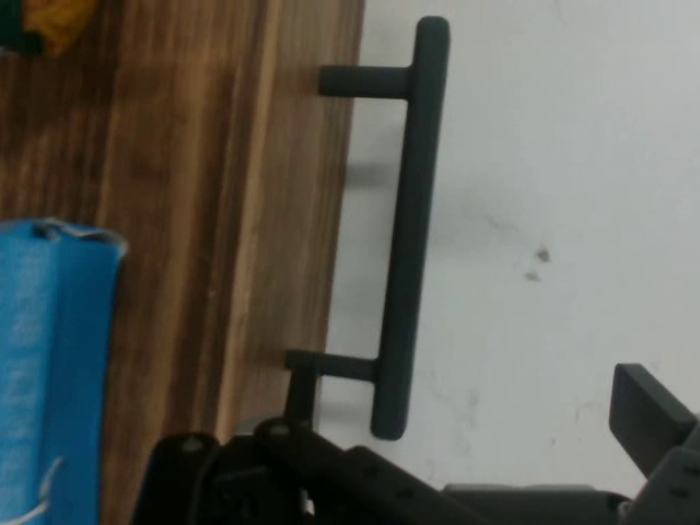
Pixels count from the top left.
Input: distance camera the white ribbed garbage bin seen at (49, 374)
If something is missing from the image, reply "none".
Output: none
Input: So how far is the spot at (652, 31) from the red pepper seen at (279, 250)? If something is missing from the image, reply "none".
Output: none
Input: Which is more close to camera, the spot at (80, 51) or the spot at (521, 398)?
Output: the spot at (80, 51)
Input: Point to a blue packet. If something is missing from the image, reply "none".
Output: (49, 361)
